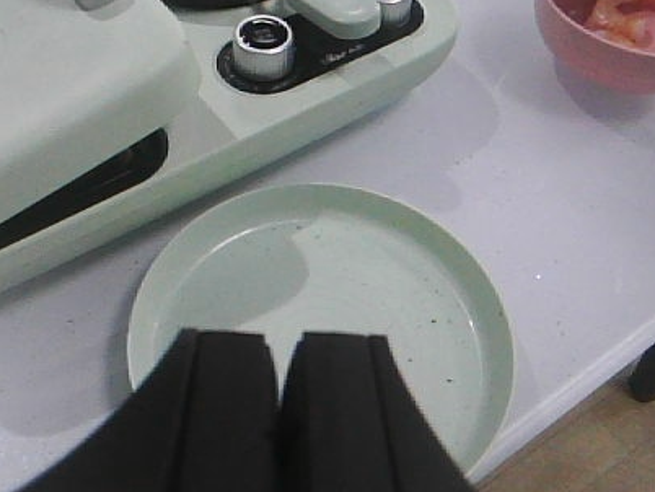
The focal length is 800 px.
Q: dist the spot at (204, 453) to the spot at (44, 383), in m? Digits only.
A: 0.32
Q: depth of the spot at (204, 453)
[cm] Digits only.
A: 9
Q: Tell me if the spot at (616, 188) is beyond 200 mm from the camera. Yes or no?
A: yes
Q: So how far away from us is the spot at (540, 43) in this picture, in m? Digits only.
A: 0.55
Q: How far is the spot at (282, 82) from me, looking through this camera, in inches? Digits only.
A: 17
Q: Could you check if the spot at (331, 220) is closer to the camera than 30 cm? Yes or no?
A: no
